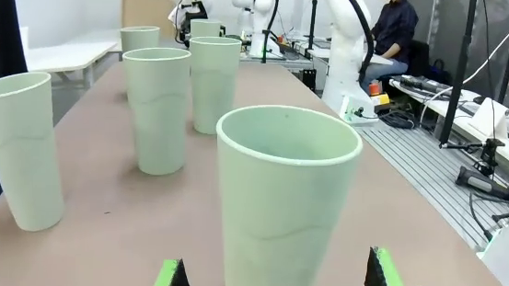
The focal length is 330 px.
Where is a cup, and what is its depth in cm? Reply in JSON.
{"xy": [297, 211], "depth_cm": 17.7}
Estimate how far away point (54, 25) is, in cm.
221.4
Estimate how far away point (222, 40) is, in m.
0.567
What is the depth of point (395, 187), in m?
0.469
